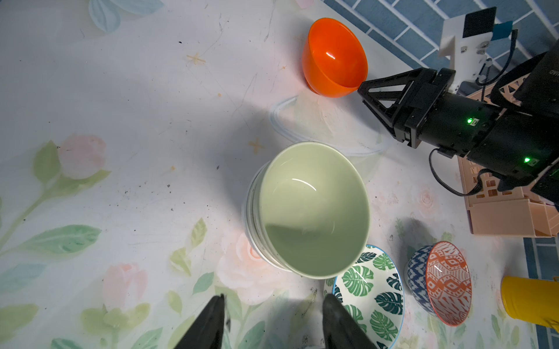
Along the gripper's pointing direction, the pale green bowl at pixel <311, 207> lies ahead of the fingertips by 0.13 m.
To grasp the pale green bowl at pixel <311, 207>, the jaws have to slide right.
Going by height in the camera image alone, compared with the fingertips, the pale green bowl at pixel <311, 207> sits higher.
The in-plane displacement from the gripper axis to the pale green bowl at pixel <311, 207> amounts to 0.04 m to the right and 0.04 m down.
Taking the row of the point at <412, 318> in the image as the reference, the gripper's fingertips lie above it.
